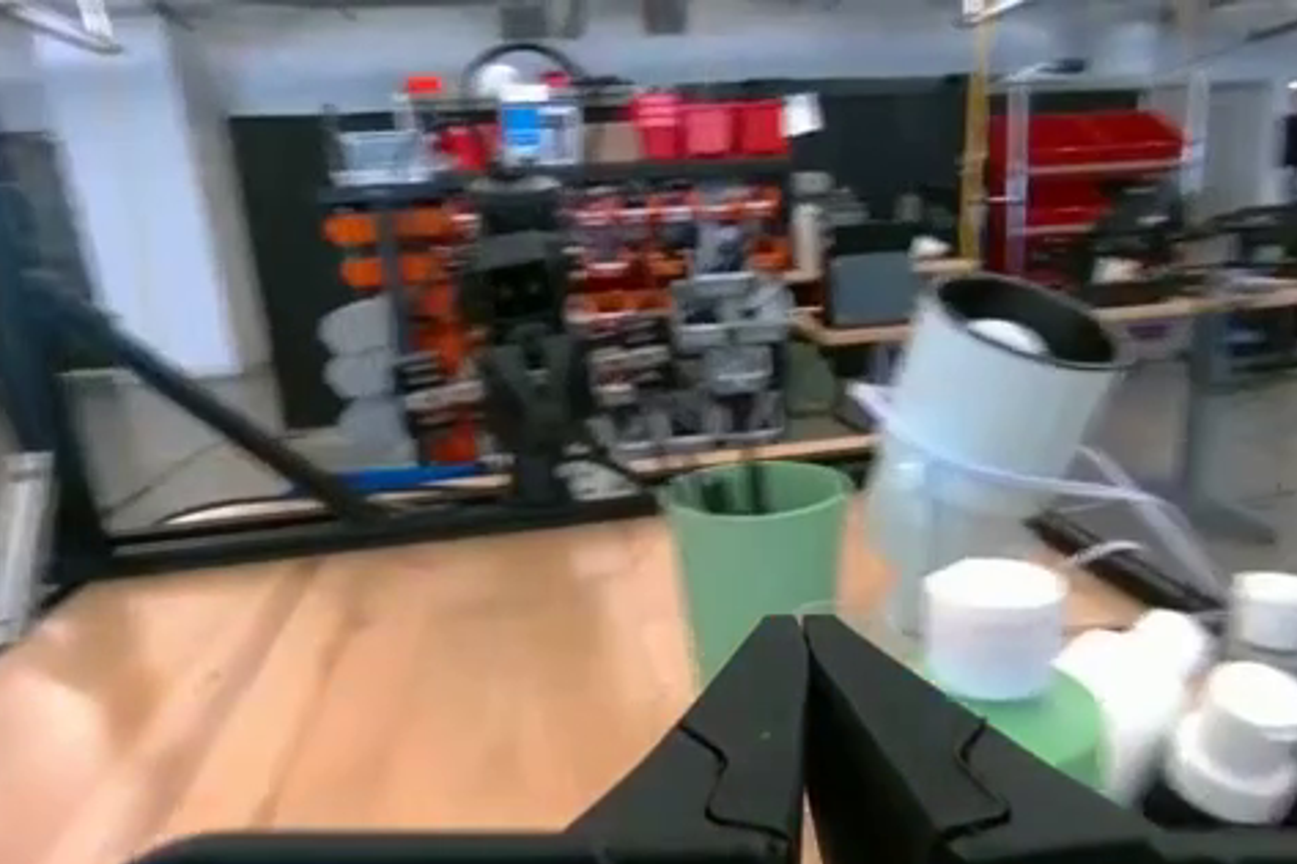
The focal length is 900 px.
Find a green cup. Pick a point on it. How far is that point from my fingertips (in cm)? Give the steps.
Where the fingertips would meet: at (795, 650), depth ~ 10.9 cm
Green cup: at (755, 558), depth ~ 38.7 cm
Ahead = object depth - fingertip depth = 38.7 - 10.9 = 27.8 cm
Right of the fingertips ~ 1.0 cm
Down from the fingertips ~ 0.7 cm
Distance = sqrt(ahead**2 + right**2 + down**2) = sqrt(27.8**2 + 1.0**2 + 0.7**2) = 27.8 cm
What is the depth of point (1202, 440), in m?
2.956
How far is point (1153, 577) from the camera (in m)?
0.550
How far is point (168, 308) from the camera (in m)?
4.493
